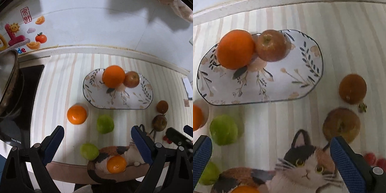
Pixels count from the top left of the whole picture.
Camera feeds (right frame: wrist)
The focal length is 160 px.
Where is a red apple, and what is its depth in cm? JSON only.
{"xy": [271, 45], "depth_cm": 28.0}
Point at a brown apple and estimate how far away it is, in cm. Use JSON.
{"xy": [342, 126], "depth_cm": 22.6}
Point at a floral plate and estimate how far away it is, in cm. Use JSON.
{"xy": [297, 75], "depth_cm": 31.2}
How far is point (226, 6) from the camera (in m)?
0.380
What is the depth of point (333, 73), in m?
0.306
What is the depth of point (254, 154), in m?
0.294
